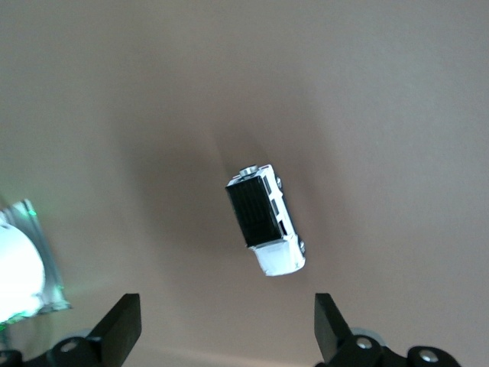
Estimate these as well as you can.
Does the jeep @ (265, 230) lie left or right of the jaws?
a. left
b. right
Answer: b
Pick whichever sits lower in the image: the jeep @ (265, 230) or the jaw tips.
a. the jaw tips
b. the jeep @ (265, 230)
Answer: a
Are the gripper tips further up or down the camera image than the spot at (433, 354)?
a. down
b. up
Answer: b
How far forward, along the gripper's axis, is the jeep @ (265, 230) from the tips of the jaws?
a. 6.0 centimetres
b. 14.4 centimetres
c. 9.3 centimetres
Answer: b
